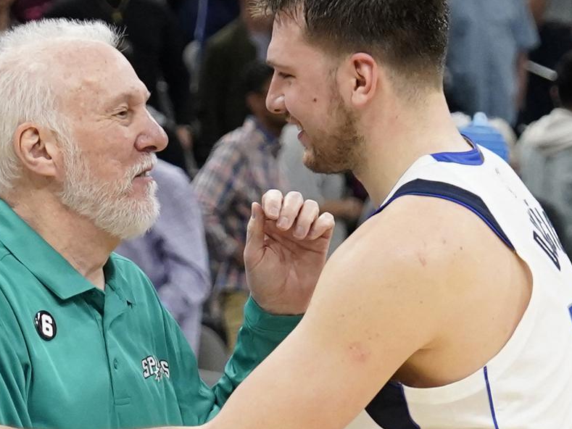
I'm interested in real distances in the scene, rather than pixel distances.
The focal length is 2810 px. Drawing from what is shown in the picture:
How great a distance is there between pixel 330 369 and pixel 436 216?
0.34 metres

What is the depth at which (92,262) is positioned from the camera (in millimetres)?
6200

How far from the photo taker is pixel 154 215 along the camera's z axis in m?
6.31

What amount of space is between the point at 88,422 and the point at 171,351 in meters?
0.84

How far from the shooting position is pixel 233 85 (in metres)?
17.4

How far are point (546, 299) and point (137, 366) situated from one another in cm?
124

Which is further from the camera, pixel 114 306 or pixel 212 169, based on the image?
pixel 212 169

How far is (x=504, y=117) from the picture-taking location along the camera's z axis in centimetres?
1955

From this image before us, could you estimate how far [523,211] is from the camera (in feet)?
17.4

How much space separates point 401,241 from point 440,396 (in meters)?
0.31

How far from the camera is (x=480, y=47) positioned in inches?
753

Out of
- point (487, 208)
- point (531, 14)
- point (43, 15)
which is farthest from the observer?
point (531, 14)

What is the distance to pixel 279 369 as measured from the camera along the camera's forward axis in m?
4.96

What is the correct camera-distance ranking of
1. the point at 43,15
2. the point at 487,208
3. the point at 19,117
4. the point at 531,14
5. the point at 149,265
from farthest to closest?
the point at 531,14, the point at 43,15, the point at 149,265, the point at 19,117, the point at 487,208

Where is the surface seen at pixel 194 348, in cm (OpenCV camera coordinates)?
(-39, 58, 1204)

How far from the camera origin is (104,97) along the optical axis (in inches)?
241

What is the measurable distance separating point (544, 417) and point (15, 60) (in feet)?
5.30

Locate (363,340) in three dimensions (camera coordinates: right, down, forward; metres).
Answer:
(0.14, 0.22, 4.91)

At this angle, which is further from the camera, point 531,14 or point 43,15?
point 531,14

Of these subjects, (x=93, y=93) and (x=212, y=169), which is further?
(x=212, y=169)

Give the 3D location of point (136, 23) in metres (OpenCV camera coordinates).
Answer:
(-0.91, -1.16, 17.04)

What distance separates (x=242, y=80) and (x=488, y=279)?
1108 cm

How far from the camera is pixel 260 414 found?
16.2ft
